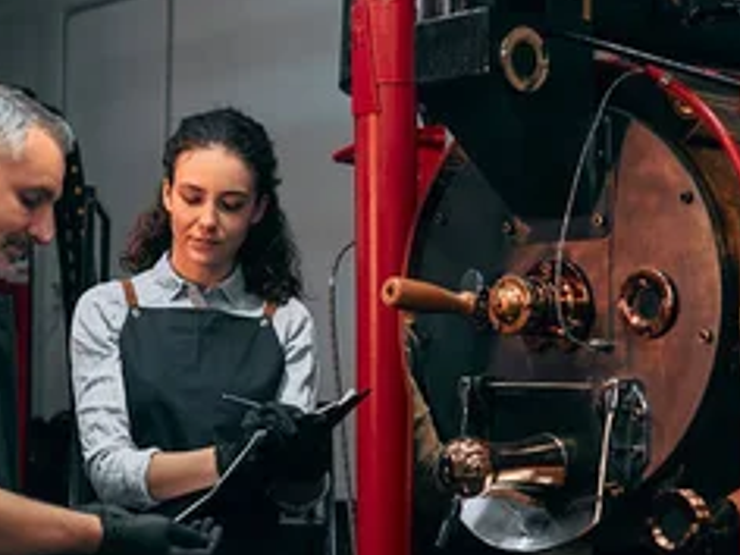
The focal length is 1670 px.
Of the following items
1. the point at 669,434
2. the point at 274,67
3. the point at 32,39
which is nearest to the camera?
the point at 669,434

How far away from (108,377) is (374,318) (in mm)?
558

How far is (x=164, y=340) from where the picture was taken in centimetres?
259

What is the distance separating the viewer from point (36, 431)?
5.23 m

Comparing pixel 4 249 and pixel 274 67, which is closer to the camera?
pixel 4 249

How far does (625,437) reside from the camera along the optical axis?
1.93 meters

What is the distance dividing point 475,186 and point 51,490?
3.18 m

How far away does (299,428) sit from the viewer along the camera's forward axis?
88.9 inches

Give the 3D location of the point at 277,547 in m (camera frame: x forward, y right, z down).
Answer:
(2.54, -0.14, 0.41)

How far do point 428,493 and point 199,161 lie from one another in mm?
684

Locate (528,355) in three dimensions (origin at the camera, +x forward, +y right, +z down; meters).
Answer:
(2.07, 0.19, 0.10)

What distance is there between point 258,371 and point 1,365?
0.60m

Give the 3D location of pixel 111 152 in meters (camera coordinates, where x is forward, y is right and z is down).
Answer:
(6.57, -1.02, -0.50)

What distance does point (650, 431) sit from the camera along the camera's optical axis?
1917 millimetres

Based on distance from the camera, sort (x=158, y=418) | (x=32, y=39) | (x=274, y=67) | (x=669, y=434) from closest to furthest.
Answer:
(x=669, y=434)
(x=158, y=418)
(x=274, y=67)
(x=32, y=39)

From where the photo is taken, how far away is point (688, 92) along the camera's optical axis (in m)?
1.90

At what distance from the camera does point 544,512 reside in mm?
2019

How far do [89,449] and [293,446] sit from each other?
0.41 meters

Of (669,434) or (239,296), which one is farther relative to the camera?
(239,296)

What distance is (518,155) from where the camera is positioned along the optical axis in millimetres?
2011

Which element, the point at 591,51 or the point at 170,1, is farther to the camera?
the point at 170,1

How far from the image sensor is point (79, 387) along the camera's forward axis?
2.58m

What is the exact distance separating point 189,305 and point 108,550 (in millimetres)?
686
